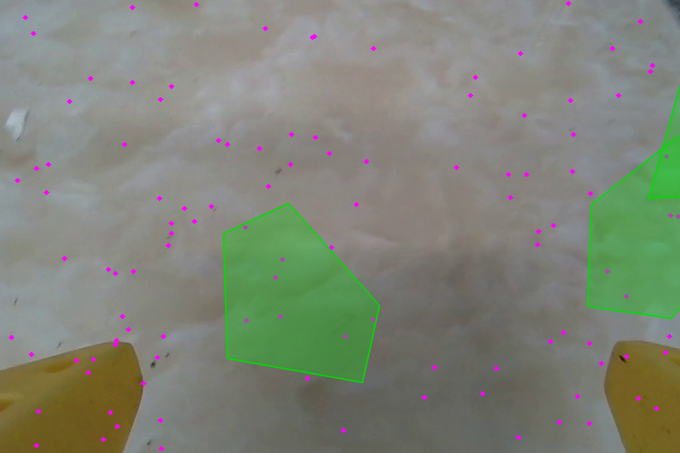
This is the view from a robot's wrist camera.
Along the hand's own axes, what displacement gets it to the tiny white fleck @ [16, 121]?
left by 168 mm, up by 4 mm and forward by 145 mm

